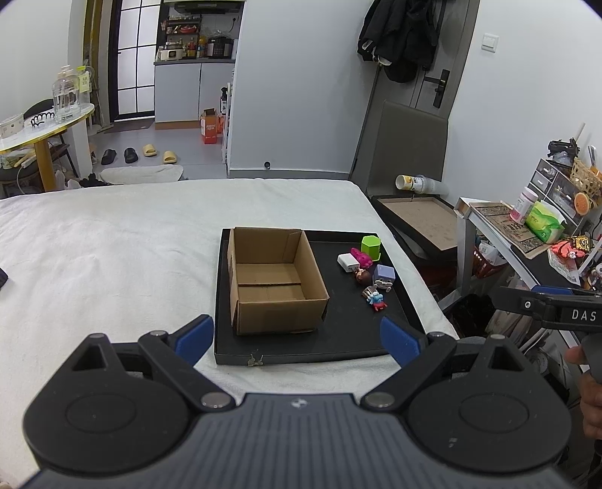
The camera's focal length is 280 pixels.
**Distance of the white-covered bed at (113, 256) from the lens? Reply in plain English.**
It's roughly 58.0 cm from the lens.

**depth of the open cardboard box at (277, 280)
Reply in plain English.**
59.6 cm.

**What's the depth to pixel (187, 29)? Reply in plain English.**
It's roughly 215.2 cm from the lens.

**Let me know the depth of the green hexagonal container at (371, 248). Reply in plain English.**
Roughly 67.2 cm.

**From the camera's point of view, how much farther is pixel (330, 188) than the black tray at (341, 340)? Reply in plain English.**
That's about 46.5 cm.

**Which one is less deep in the scene, the lavender cube at (384, 276) or pixel (225, 347)? Reply in plain English.**
Pixel (225, 347) is closer to the camera.

**As seen in the photo, which lies farther from the camera: the white charger block at (348, 261) or pixel (231, 84)? Reply in plain English.**
The more distant is pixel (231, 84).

